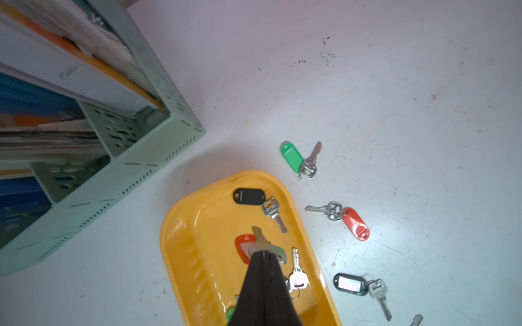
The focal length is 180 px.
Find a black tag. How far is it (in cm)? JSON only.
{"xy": [245, 196], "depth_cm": 27.0}
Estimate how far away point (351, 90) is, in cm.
27.6
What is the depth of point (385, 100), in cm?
27.2
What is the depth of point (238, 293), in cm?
26.7
